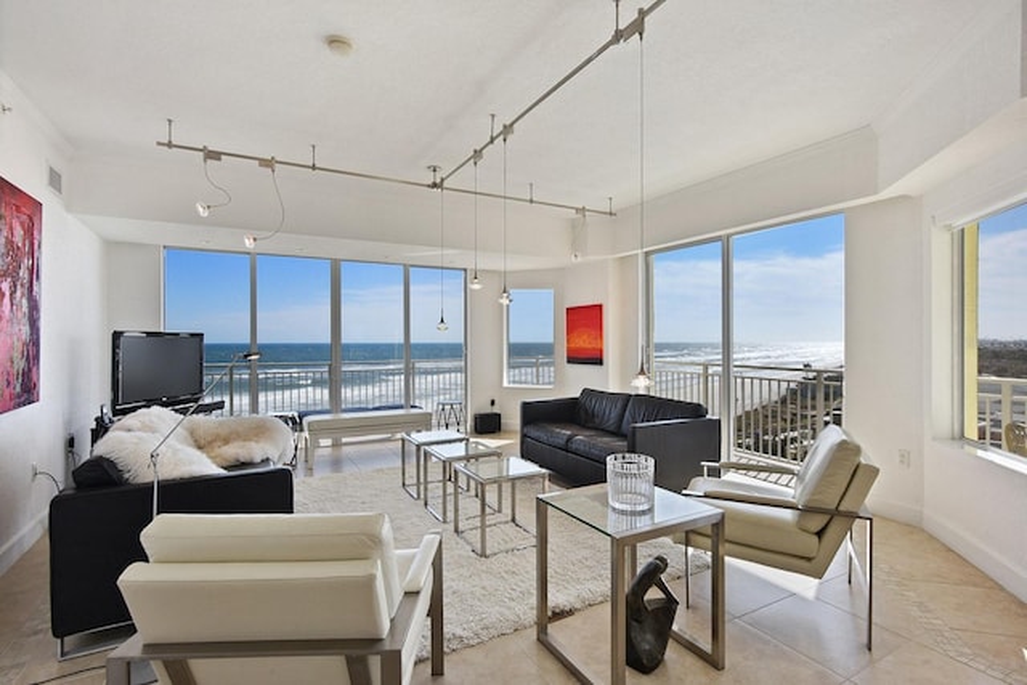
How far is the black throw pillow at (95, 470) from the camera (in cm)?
215.4
